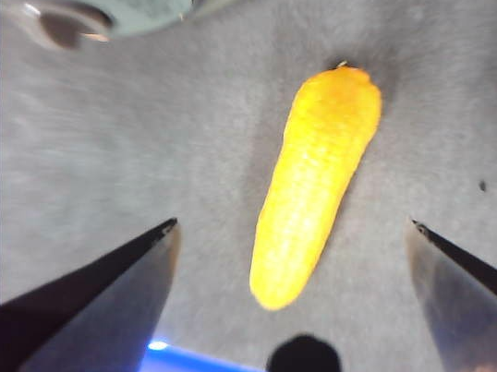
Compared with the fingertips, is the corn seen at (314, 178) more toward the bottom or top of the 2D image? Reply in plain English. The corn seen at (314, 178) is closer to the top edge than the fingertips.
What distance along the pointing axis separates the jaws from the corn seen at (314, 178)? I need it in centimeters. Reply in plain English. The along-axis distance from the fingertips to the corn seen at (314, 178) works out to 8.7 centimetres.
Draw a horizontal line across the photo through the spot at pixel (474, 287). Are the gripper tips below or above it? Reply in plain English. In the photo, the gripper tips are above the spot at pixel (474, 287).
